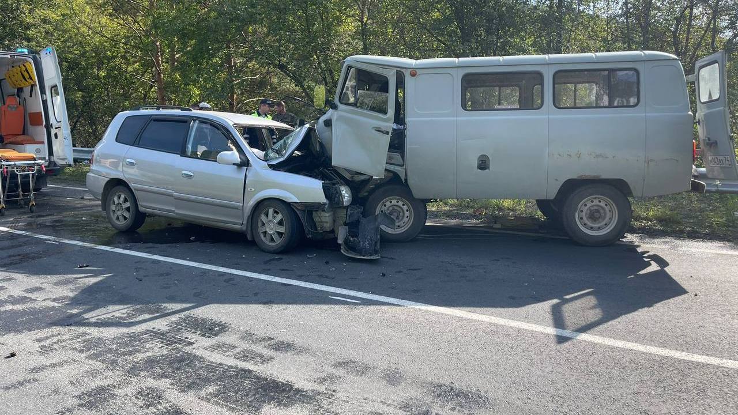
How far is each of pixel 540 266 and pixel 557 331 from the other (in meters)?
2.26

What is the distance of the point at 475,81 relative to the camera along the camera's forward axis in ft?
27.0

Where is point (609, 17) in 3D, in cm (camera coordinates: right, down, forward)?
(559, -443, 1373)

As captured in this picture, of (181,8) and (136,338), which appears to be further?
(181,8)

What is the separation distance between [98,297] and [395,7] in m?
11.1

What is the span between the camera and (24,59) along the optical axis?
13.1 metres

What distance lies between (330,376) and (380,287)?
2247 millimetres

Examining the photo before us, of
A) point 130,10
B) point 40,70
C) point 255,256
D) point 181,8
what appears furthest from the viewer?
point 130,10

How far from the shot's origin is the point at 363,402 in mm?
3758

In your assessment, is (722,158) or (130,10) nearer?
(722,158)

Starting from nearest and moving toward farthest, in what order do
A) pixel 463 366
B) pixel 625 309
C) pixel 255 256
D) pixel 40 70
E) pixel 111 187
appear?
pixel 463 366
pixel 625 309
pixel 255 256
pixel 111 187
pixel 40 70

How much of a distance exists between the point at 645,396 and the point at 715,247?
5361 millimetres

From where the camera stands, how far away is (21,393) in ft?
12.8

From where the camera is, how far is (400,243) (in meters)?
8.55

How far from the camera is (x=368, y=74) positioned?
28.0 ft

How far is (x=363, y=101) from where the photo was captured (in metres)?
8.51

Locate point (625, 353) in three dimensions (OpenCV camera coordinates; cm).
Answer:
(197, 112, 453)

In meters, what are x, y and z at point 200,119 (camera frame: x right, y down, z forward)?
(-2.44, -1.28, 8.59)

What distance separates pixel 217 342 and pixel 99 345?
922 mm

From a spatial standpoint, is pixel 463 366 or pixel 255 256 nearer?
pixel 463 366

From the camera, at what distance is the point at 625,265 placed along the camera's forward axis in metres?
7.23

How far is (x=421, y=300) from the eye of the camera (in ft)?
19.3

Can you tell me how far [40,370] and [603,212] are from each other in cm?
706
